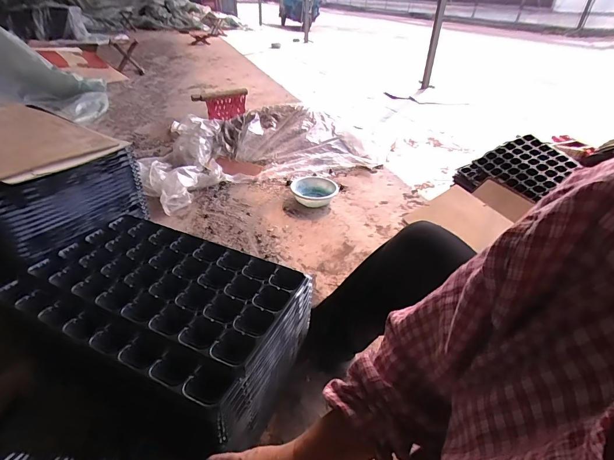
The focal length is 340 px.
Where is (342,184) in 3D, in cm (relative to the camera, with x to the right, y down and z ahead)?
(16.8, -21.6, 162.9)

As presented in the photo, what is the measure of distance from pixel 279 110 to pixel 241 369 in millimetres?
1610

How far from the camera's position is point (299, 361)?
2.648 ft

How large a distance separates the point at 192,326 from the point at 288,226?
2.591ft

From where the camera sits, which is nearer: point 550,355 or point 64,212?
point 550,355

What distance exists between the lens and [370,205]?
58.62 inches

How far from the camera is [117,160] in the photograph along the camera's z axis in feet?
2.571

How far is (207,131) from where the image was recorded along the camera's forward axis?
1769 mm

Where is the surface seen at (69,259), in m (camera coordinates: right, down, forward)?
(-0.478, 0.059, 0.686)

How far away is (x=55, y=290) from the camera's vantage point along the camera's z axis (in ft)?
2.017

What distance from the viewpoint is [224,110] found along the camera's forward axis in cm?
202.6

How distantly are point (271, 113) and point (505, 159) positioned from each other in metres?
1.153

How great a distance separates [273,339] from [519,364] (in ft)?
1.290

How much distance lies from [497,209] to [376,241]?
43.6 cm

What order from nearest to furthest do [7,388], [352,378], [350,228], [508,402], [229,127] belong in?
[508,402]
[352,378]
[7,388]
[350,228]
[229,127]

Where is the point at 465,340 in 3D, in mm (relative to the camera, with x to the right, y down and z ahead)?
(115, 80, 247)

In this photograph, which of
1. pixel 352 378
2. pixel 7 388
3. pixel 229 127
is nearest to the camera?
pixel 352 378

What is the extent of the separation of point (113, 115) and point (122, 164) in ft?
6.417

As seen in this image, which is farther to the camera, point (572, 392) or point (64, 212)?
point (64, 212)

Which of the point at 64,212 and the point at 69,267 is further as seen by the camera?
the point at 64,212

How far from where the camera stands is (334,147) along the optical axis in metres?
1.841

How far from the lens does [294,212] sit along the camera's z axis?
141.2 centimetres

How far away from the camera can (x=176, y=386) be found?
0.472 m
